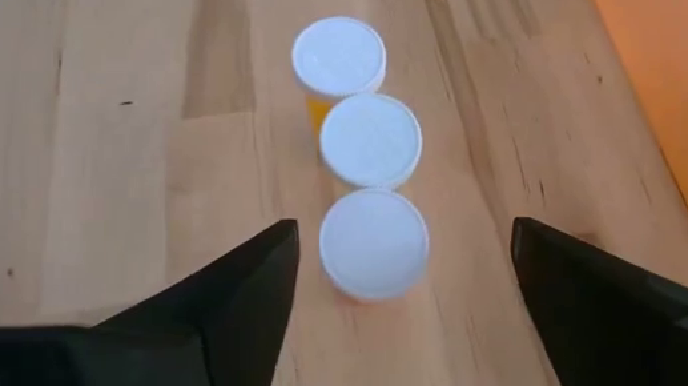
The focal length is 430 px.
<question>To grasp the white cap at [375, 240], what opening width is needed in centimetres?</question>
<answer>To grasp the white cap at [375, 240], the gripper must open about 2.5 centimetres.</answer>
<question>What's the distance to the white cap at [375, 240] from the camera position in centimetres?</question>
<answer>In camera coordinates, the white cap at [375, 240] has a depth of 10.1 centimetres.</answer>
